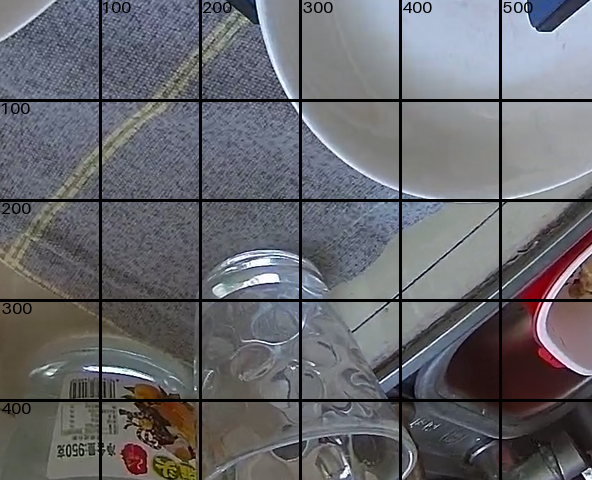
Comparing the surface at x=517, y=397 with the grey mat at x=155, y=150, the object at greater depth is the surface at x=517, y=397.
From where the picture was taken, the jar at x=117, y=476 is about 20.7 centimetres away.
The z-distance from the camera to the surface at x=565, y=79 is 16.3 centimetres.
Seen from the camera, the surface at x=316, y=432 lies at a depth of 16.7 centimetres.
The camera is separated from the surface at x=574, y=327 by 41.4 centimetres.
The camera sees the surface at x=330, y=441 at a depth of 23.0 centimetres.
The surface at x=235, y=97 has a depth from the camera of 19.1 centimetres.
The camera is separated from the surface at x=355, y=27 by 14.1 centimetres.
